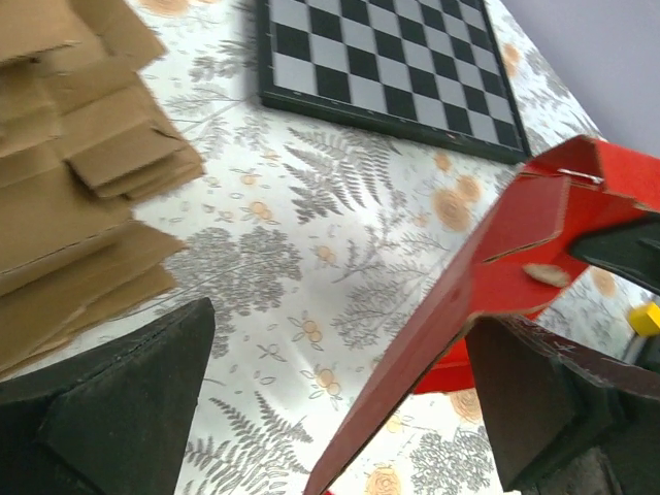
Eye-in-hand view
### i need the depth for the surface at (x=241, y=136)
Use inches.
14 inches.

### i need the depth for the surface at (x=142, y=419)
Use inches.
4 inches.

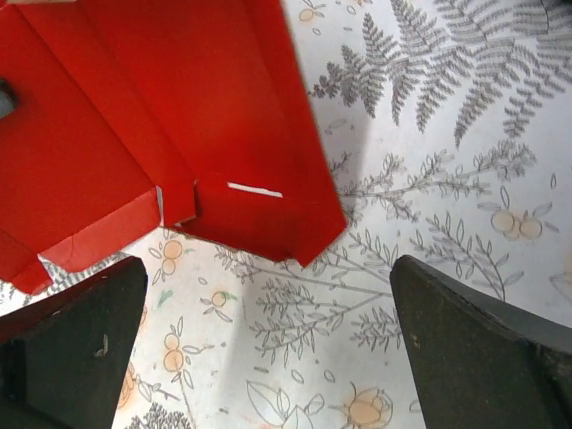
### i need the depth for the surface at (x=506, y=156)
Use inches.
7 inches.

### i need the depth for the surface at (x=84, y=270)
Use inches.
10 inches.

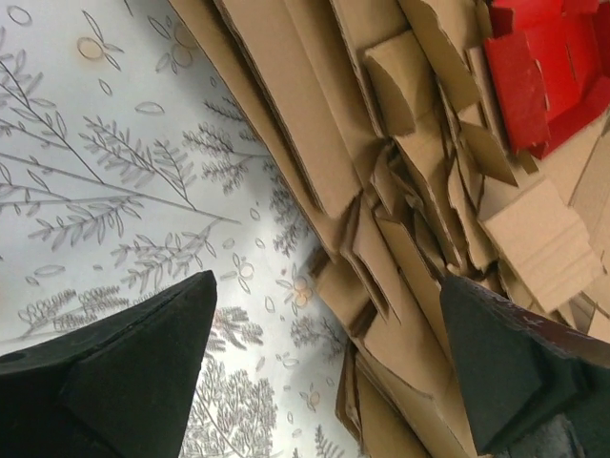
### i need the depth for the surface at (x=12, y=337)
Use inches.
6 inches.

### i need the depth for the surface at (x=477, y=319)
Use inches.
4 inches.

